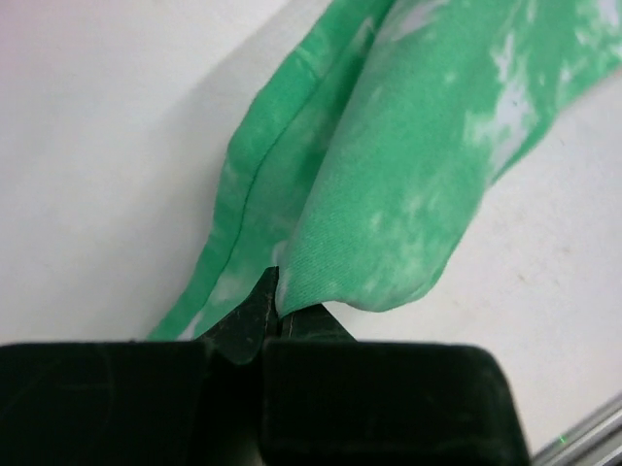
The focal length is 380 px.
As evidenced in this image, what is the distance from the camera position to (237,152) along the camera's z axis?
20.4 centimetres

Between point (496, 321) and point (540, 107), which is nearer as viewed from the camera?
point (540, 107)

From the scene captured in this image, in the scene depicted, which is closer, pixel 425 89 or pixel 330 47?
pixel 425 89

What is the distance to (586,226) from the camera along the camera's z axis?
0.825 ft

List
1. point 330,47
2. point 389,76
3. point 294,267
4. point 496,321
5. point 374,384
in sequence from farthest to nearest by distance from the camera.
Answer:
1. point 496,321
2. point 330,47
3. point 389,76
4. point 294,267
5. point 374,384

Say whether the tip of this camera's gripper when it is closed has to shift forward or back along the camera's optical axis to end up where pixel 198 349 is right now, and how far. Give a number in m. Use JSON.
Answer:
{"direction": "back", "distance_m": 0.109}

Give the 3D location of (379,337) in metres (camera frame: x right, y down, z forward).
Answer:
(0.050, 0.067, 0.253)

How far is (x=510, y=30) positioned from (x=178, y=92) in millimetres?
174

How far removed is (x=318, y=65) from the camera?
0.199 metres

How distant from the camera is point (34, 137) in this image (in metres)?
0.200

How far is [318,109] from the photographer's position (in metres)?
0.198

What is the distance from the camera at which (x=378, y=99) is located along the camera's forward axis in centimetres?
15.5

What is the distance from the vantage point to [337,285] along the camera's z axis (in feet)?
0.393

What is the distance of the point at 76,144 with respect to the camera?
0.203 m

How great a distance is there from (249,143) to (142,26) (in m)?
0.079

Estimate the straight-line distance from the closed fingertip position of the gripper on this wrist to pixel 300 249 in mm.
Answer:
33

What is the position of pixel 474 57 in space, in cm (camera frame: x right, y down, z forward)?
(8.2, -8.6, 18.1)

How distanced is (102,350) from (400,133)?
144 millimetres

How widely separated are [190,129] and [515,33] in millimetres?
177

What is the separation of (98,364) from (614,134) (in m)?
0.305

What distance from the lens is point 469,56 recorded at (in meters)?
0.179

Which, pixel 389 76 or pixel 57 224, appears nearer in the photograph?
pixel 389 76

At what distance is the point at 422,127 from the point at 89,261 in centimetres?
19.3

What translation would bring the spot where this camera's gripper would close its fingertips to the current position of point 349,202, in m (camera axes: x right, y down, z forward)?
(0.021, -0.029, -0.017)

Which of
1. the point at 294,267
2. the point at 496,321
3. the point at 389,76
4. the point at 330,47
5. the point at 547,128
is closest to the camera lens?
the point at 294,267

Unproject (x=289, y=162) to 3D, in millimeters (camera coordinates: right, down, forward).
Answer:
(-8, -39, 199)

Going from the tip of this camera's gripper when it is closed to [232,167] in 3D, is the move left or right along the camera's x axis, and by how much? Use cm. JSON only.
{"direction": "left", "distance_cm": 3.3}
